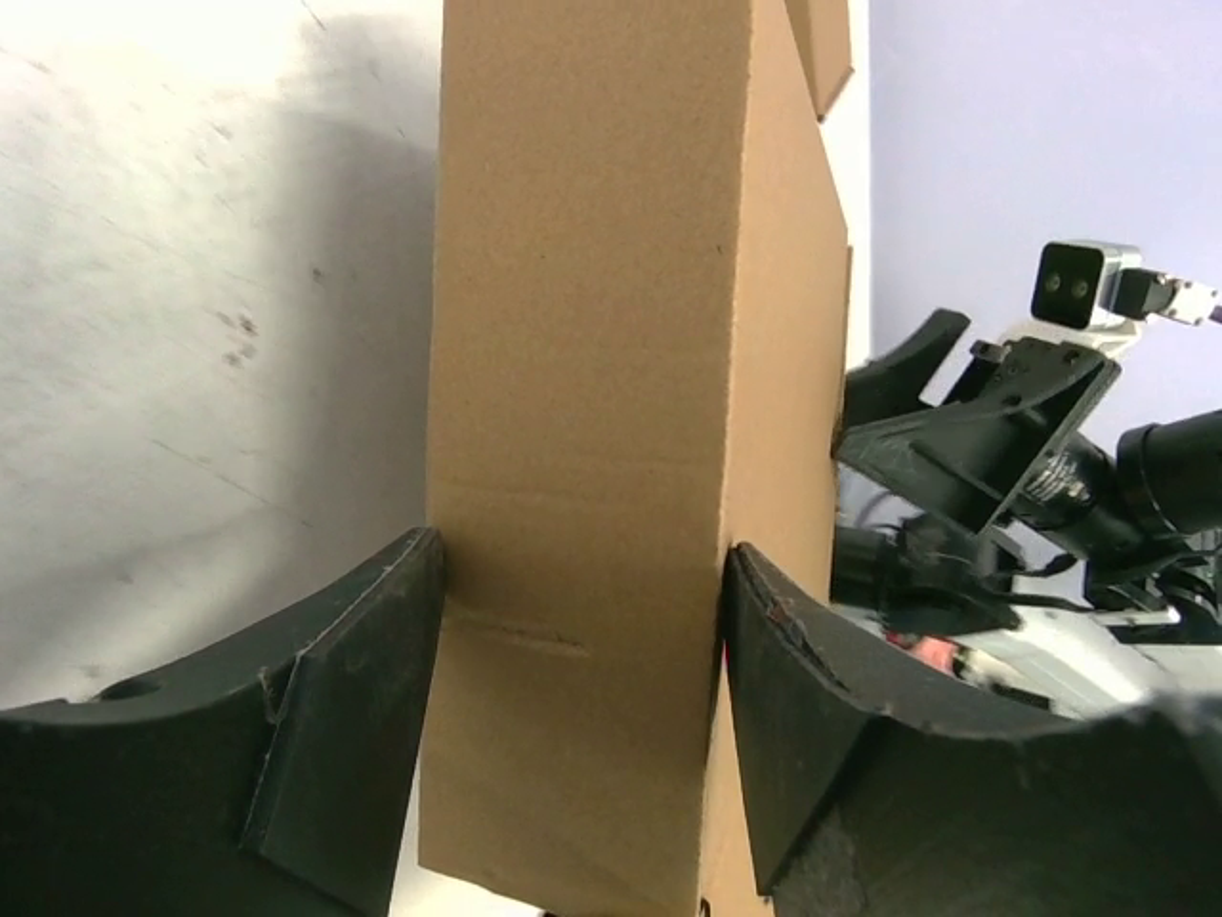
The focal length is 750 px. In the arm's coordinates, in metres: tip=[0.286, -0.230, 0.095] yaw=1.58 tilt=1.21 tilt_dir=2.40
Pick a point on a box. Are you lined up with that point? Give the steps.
Box: pixel (642, 281)
Spot straight below the gripper: (309, 512)
Gap right in the image: about -0.013 m (measured parallel to the ground, though from here the point appears right of the landing spot)
Gap up in the image: about 0.050 m
Image right, in the arm's axes = (cos(yaw), sin(yaw)) = (cos(1.58), sin(1.58)) = (-0.009, 1.000)
Image up, in the arm's axes = (-sin(yaw), cos(yaw)) = (-1.000, -0.009)
Move = gap right * image right + gap up * image up = -0.013 * (-0.009, 1.000) + 0.050 * (-1.000, -0.009) = (-0.050, -0.013) m
New position = tip + move = (0.286, -0.230) + (-0.050, -0.013) = (0.236, -0.243) m
Length of the move = sqrt((-0.050)^2 + (-0.013)^2) = 0.052 m
Lined up (within 0.02 m)? 0.052 >= 0.02, so no
